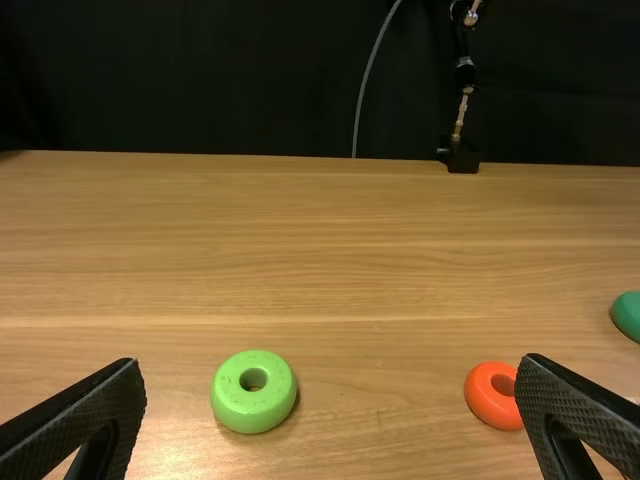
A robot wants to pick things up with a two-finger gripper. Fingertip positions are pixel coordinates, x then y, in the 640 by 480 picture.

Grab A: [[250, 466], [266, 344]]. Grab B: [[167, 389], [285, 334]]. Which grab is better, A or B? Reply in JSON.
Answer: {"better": "A", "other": "slips"}

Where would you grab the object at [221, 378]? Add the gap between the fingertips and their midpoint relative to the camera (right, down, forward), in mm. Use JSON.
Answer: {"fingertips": [[194, 403], [312, 390]], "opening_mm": 73, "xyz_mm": [-43, 99, 243]}

